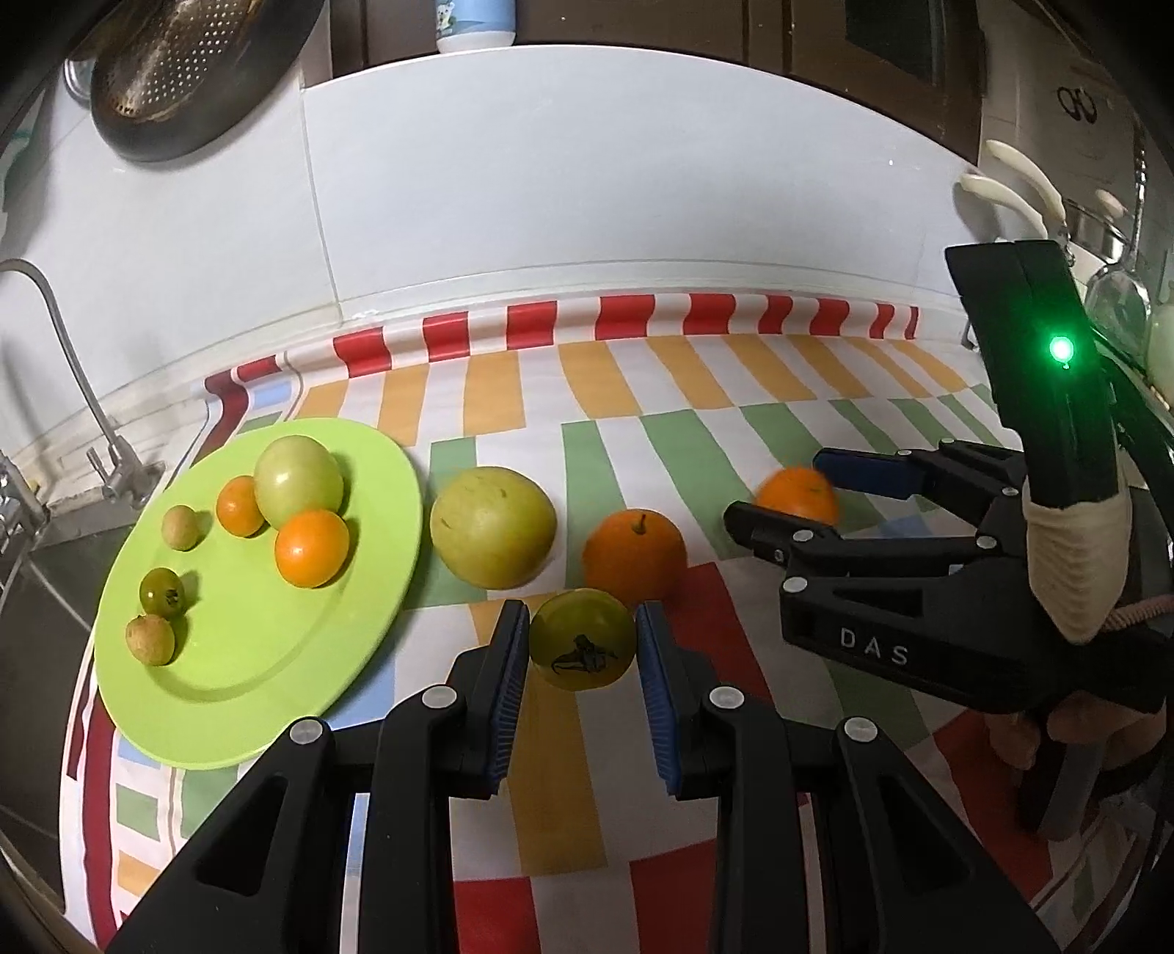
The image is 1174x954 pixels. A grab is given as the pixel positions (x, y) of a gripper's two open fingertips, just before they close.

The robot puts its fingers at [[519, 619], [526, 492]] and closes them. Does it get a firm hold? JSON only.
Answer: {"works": true}

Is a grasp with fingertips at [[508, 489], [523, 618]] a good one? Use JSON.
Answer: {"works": true}

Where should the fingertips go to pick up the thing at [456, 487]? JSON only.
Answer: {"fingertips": [[403, 539], [605, 559]]}

